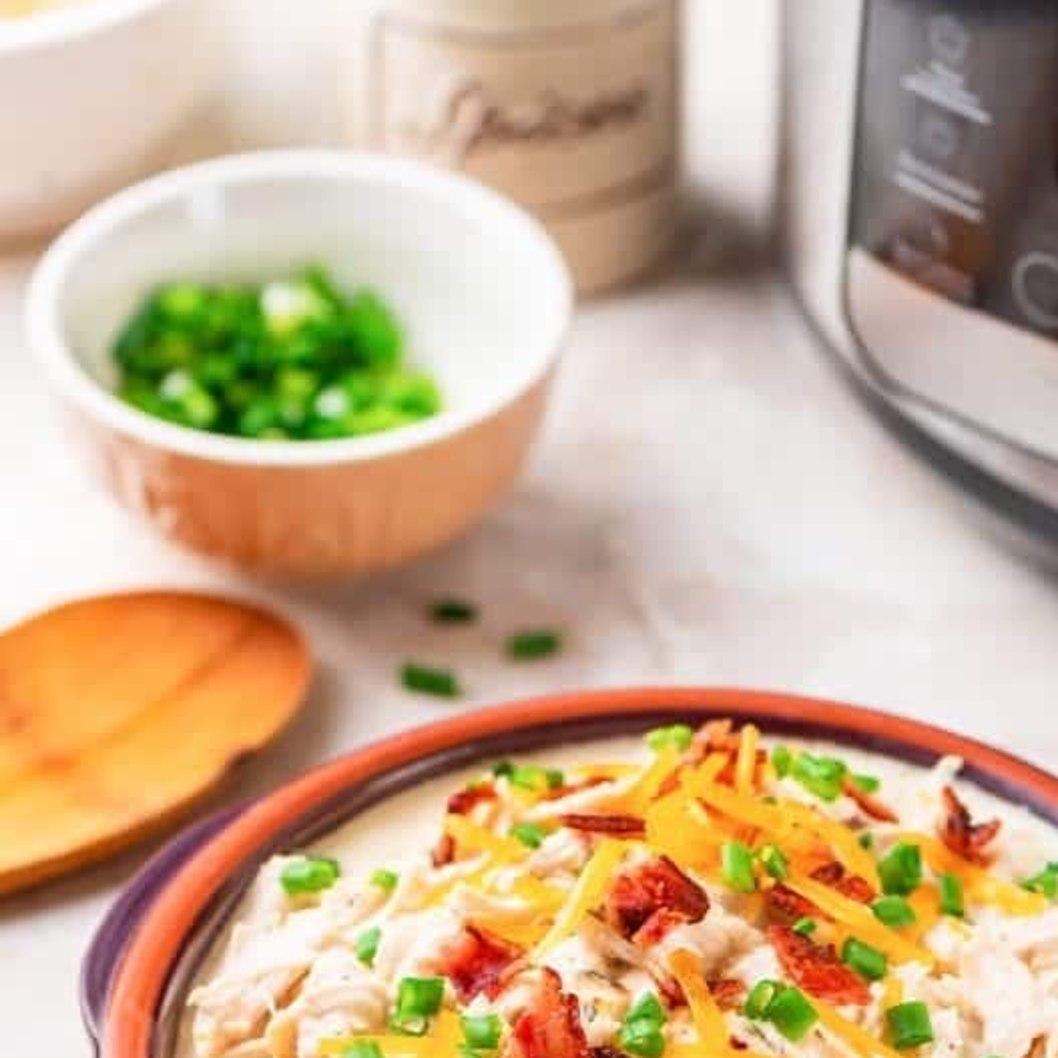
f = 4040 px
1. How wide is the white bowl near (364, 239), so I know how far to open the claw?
0.109m
